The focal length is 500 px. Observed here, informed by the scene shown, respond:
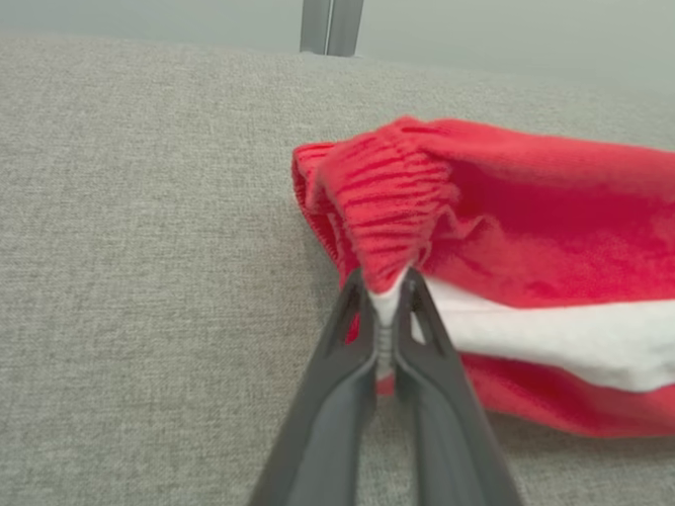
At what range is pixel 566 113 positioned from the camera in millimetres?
311

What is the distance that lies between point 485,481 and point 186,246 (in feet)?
0.469

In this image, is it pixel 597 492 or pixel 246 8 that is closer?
pixel 597 492

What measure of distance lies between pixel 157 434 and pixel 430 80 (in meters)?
0.272

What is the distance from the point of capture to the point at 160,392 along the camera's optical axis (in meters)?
0.140

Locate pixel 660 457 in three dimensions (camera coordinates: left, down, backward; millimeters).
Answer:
(-100, 64, -144)

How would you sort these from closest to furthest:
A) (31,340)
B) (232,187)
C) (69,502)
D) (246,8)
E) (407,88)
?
(69,502) < (31,340) < (232,187) < (407,88) < (246,8)

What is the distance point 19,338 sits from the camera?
5.76 inches

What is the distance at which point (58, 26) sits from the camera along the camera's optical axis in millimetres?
575

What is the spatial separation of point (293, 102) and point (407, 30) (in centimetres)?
43.5

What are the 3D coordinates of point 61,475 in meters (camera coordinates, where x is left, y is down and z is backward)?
(0.068, 0.054, -0.123)

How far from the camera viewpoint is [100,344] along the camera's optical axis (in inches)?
5.84

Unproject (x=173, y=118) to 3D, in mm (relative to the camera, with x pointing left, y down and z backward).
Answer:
(77, -64, -238)

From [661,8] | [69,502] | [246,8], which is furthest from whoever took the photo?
[661,8]

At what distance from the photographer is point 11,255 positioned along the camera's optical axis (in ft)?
0.550

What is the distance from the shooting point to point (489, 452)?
2.47 inches

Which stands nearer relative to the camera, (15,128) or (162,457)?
(162,457)

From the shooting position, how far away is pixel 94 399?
0.448 feet

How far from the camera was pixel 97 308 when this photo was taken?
0.157 metres

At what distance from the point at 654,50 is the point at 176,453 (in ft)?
2.722

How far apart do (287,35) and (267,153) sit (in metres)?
0.454

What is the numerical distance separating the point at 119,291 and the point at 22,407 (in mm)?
43

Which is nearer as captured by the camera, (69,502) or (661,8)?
(69,502)
